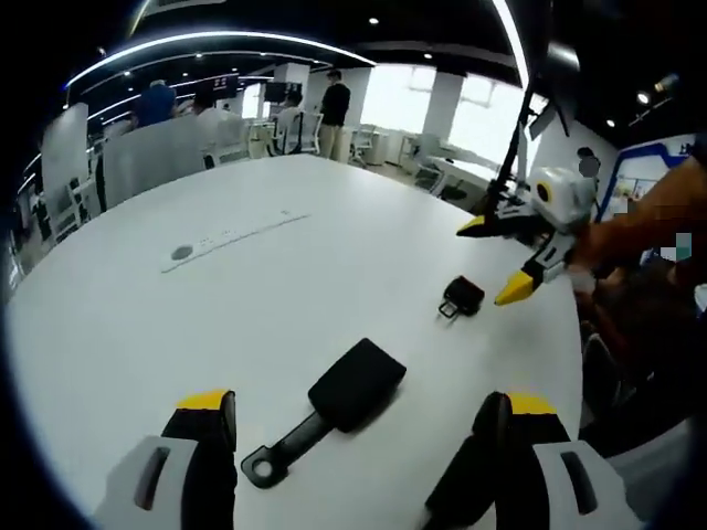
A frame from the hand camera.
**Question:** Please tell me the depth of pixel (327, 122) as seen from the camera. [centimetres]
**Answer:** Maybe 277.7cm.

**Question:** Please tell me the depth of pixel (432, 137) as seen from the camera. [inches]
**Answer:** Looks like 82.7in.

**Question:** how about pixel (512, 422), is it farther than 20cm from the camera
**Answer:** no

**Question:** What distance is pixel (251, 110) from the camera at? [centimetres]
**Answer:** 373.2cm from the camera.

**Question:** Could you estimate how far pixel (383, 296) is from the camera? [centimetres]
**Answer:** It's about 29.5cm away.

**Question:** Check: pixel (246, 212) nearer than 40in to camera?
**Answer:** yes

